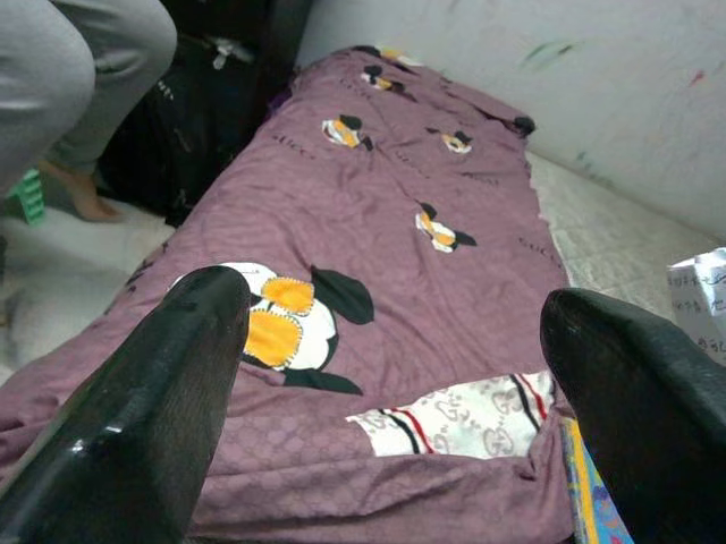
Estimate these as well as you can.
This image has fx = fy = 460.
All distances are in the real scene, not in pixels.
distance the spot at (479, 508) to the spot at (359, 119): 0.882m.
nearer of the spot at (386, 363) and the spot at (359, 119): The spot at (386, 363).
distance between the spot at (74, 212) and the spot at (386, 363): 0.939m.
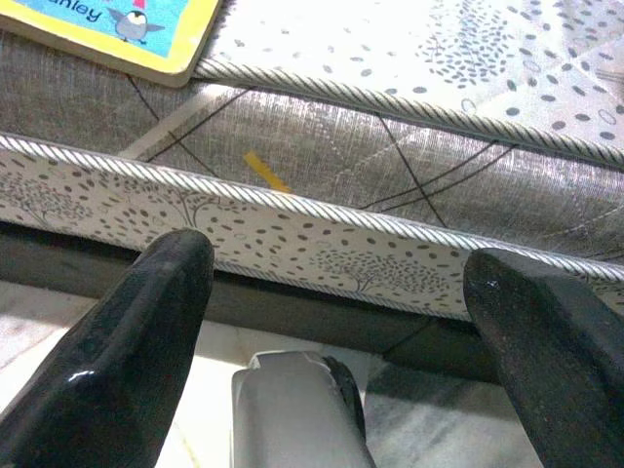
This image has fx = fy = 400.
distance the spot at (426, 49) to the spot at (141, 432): 0.236m.
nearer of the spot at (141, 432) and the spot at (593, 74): The spot at (141, 432).
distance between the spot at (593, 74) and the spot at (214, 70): 0.220m.
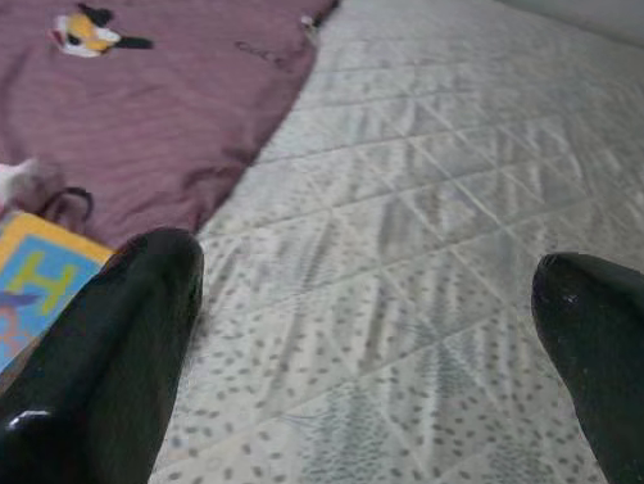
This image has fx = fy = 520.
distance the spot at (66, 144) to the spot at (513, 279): 0.516m.
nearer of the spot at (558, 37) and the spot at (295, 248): The spot at (295, 248).
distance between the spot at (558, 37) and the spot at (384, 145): 0.782m.
